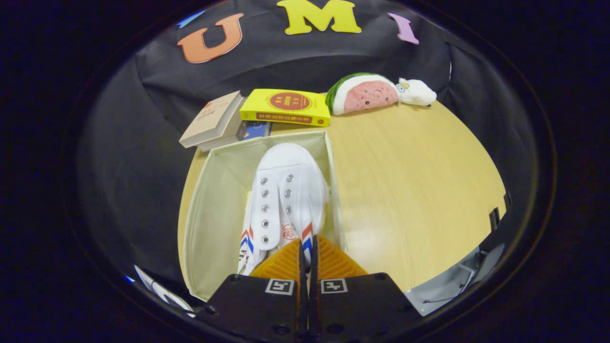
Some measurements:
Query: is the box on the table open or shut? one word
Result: Open
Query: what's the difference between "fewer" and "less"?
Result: "Fewer" is generally used for things you can count, and "less" for amounts you can't count individually.
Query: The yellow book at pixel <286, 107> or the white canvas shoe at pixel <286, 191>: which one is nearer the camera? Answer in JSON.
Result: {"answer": "white canvas shoe"}
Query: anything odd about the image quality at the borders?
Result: Yes, it's a wide fisheye view with a dark, nearly black border around the round image.
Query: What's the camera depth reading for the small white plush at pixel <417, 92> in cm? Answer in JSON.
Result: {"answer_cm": 40.6}
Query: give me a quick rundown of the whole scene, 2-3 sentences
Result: A gripper with orange fingers is over a pale box holding a white sneaker on a light wooden table. Behind the box are some books, a watermelon-slice toy and a small white item. Colourful letters sit on black fabric at the back.
